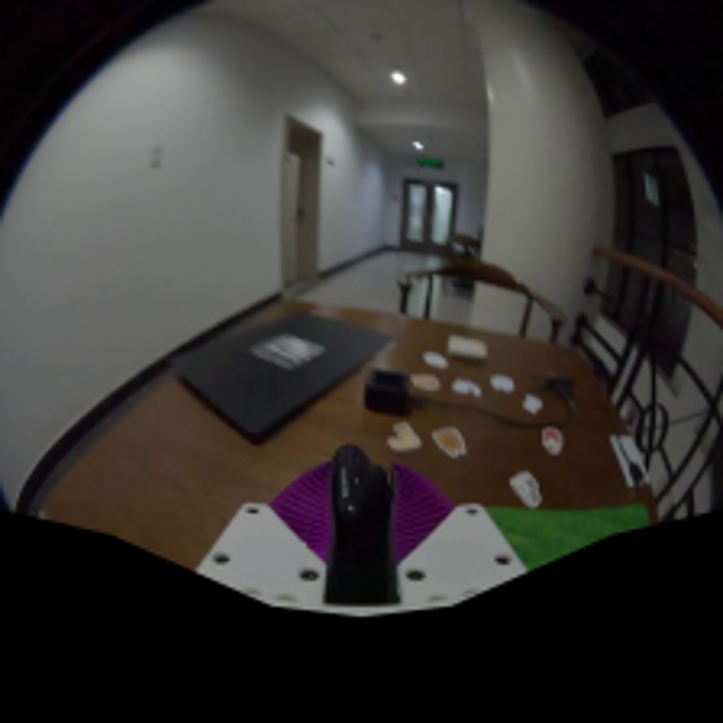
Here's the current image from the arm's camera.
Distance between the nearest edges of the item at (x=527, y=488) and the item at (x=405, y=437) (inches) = 4
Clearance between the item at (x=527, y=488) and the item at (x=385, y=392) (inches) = 6
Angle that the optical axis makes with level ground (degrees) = 30
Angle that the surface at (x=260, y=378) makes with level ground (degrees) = 1
